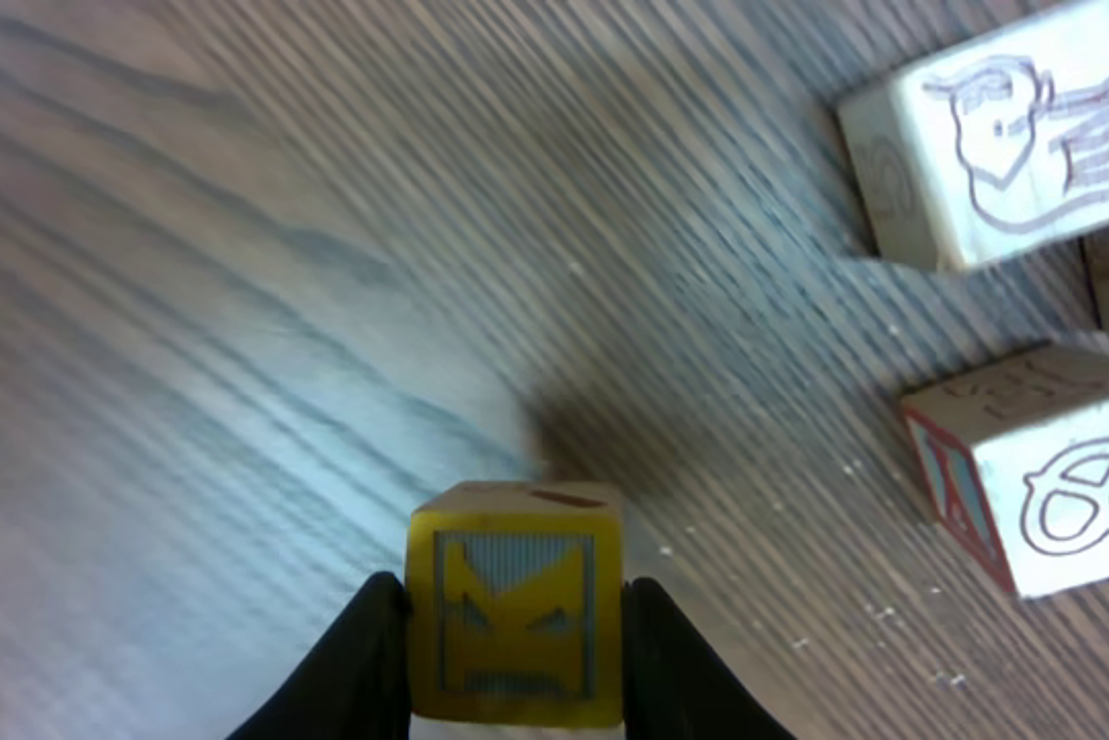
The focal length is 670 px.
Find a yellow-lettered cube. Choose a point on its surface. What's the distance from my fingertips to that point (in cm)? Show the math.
Where the fingertips would meet: pixel (534, 612), depth ≈ 9.5 cm
Yellow-lettered cube: pixel (512, 553), depth ≈ 9.0 cm
Ahead = object depth − fingertip depth = 9.0 − 9.5 = -0.5 cm
Right of the fingertips ≈ -0.3 cm
Down from the fingertips ≈ -1.0 cm
Straight-line distance = √(ahead² + right² + down²) = √((-0.5)² + (-0.3)² + (-1.0)²) = 1.2 cm
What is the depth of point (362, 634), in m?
0.075
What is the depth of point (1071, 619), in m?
0.137
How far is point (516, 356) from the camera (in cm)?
13.9
